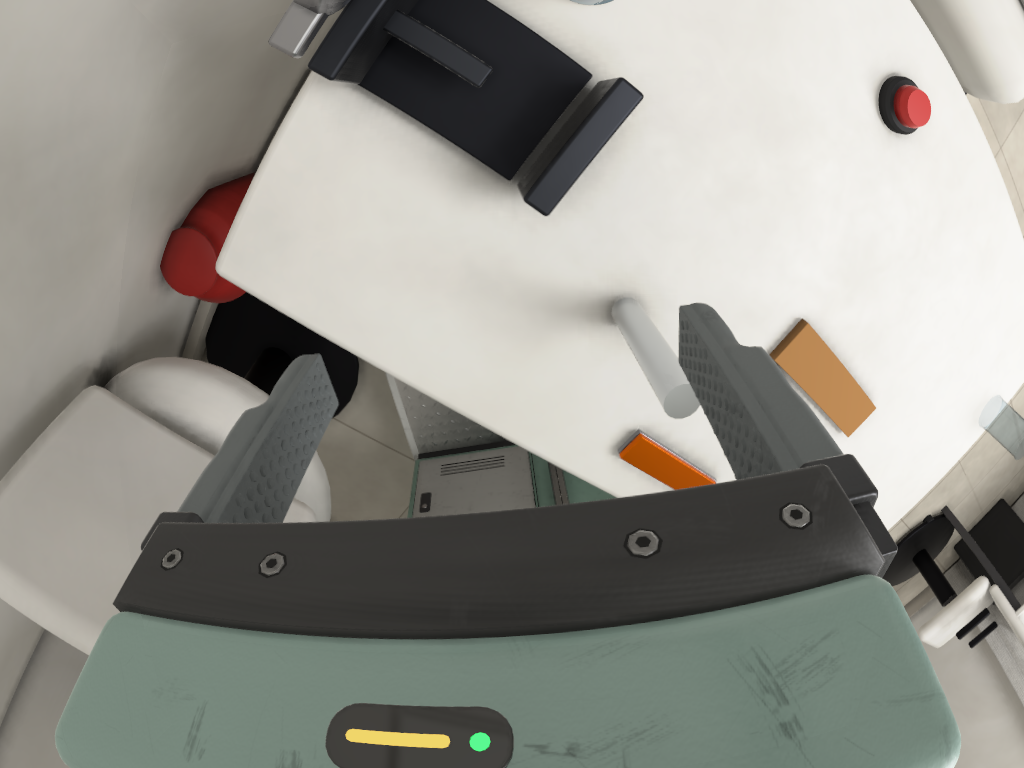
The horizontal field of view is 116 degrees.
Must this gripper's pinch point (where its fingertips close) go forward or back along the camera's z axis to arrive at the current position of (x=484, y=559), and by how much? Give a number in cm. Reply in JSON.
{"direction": "back", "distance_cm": 9.3}

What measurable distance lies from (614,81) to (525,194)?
0.090 m

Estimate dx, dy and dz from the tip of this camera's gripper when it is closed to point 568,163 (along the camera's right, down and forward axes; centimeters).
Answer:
(3.8, -12.4, 12.9)

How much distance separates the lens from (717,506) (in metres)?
0.061

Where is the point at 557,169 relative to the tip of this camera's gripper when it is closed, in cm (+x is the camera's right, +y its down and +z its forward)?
(3.2, -12.0, 13.1)

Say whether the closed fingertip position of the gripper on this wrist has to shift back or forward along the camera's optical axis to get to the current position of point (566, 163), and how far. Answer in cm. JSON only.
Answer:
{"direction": "forward", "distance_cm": 12.9}

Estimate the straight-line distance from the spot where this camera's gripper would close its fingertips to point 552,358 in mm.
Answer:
287

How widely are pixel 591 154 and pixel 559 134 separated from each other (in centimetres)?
4.6

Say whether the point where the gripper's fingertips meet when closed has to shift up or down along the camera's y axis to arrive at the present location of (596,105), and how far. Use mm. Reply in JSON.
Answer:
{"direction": "up", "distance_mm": 157}

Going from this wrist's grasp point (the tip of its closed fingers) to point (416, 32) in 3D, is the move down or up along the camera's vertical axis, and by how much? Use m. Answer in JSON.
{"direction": "up", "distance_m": 0.206}

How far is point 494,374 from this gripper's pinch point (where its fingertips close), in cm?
29.0

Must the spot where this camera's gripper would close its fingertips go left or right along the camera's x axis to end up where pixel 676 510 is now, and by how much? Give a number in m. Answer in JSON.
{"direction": "right", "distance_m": 0.026}

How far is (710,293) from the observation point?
1.351 feet

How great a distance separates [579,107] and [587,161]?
0.194 ft

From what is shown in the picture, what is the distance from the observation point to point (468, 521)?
0.216ft

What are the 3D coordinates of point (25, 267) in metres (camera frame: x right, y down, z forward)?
(-0.504, -0.121, 0.338)

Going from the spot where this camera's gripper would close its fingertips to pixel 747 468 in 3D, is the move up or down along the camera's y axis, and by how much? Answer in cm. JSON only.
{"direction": "down", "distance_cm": 2.6}

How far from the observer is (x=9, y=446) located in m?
0.423

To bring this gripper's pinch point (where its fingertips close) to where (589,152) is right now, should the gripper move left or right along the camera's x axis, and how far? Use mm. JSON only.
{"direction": "right", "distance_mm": 51}

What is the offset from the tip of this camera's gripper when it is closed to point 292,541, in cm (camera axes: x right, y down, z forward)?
(-2.8, 3.1, -8.6)
